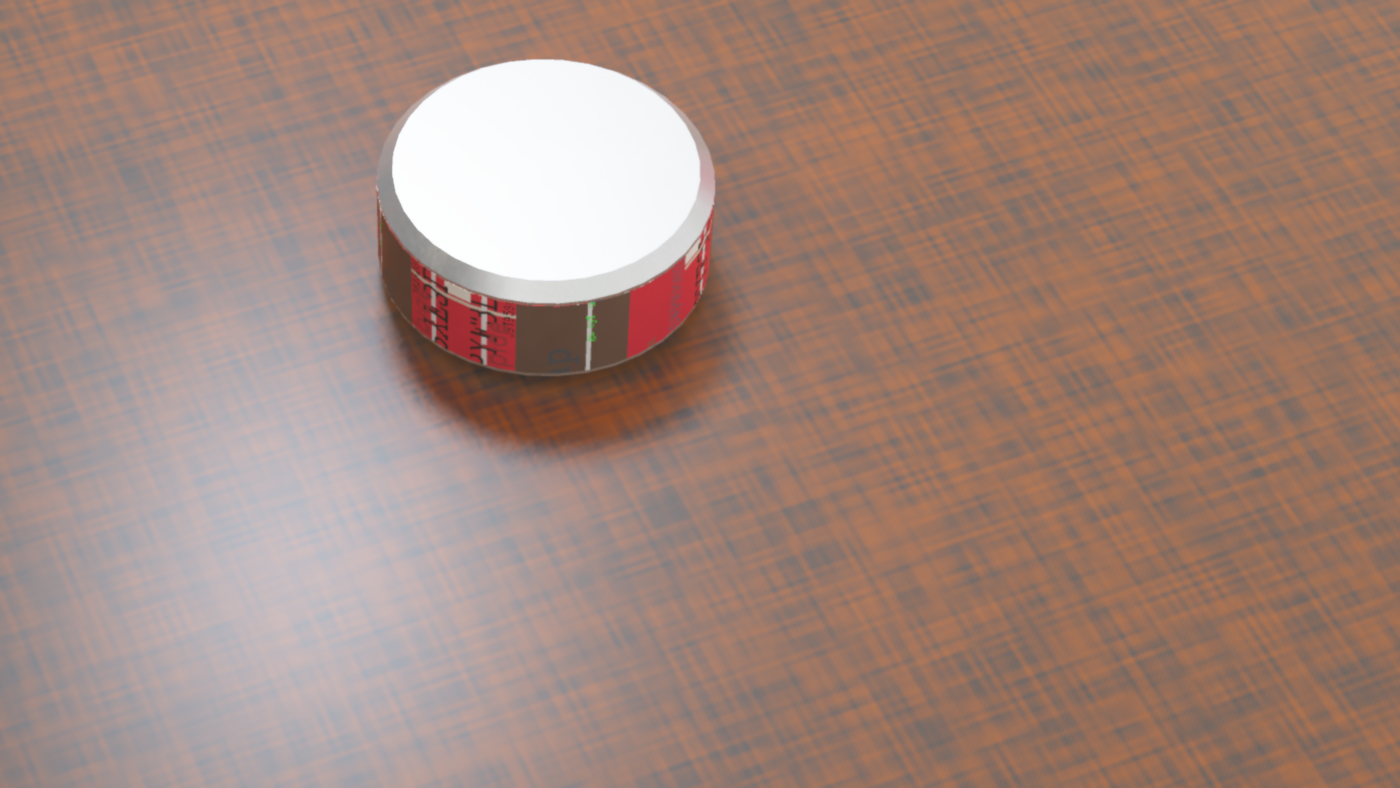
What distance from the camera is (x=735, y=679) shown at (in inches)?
35.45

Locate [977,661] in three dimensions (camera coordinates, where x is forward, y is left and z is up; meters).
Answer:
(0.907, -0.066, -0.063)

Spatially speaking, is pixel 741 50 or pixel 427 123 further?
pixel 741 50

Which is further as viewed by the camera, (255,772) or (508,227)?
(508,227)

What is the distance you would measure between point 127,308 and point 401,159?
0.262 feet

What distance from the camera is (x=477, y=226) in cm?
94.4

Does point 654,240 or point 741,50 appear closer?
point 654,240

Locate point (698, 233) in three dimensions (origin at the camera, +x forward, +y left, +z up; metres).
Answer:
(0.951, 0.000, 0.040)

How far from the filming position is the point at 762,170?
101.0 centimetres

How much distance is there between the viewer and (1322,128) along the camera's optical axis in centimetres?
103.1

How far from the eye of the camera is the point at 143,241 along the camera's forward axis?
3.226 feet

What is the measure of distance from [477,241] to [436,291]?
0.016 meters

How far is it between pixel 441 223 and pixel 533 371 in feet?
0.143

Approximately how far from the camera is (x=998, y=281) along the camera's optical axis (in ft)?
3.242

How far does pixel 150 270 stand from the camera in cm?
97.7

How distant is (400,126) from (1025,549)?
0.191 metres

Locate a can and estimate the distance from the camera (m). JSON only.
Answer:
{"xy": [545, 217], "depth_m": 0.947}

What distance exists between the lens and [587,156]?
962 millimetres
